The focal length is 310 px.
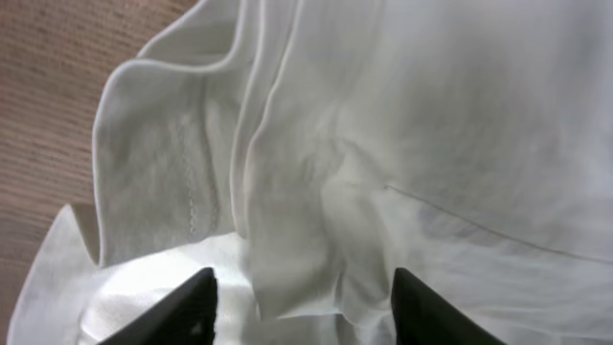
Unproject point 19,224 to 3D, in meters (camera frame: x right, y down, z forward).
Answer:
(-0.101, 0.018, 0.108)

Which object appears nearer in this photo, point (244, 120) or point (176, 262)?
point (244, 120)

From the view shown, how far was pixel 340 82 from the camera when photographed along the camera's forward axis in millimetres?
92

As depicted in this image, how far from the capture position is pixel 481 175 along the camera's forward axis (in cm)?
10.4

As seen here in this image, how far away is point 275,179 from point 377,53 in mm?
51

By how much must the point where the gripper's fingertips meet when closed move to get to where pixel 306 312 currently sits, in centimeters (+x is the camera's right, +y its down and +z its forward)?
(0.1, 2.5, 3.4)

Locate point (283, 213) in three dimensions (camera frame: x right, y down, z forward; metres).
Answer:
(-0.008, 0.014, 0.112)

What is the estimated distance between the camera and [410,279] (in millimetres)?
83

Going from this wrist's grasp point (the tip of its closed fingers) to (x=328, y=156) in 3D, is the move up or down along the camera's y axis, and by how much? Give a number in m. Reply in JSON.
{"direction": "up", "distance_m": 0.039}

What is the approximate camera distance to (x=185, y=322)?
71 mm

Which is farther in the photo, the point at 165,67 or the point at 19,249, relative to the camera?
the point at 19,249

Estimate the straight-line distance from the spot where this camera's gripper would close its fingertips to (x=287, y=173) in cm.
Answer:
3.5

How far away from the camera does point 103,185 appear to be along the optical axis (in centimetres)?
9.9

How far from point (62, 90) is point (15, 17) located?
19mm

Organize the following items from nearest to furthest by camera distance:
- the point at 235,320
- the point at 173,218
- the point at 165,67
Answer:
the point at 165,67, the point at 173,218, the point at 235,320

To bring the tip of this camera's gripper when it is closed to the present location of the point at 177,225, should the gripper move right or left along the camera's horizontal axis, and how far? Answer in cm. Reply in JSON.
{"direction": "left", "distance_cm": 4.5}

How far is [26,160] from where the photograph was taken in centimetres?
9.7

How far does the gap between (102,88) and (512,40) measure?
11.8 cm

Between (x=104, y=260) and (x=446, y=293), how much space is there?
0.429ft

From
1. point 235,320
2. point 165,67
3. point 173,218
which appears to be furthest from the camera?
point 235,320

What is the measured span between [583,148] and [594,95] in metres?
0.02

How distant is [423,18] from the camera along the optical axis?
8.4 centimetres

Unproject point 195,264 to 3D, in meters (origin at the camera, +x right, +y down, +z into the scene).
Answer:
(-0.043, 0.036, 0.121)

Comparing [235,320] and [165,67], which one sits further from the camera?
[235,320]

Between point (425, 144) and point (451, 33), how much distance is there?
34 millimetres

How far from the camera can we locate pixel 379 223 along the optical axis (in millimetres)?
115

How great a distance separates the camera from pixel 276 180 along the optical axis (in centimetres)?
10.6
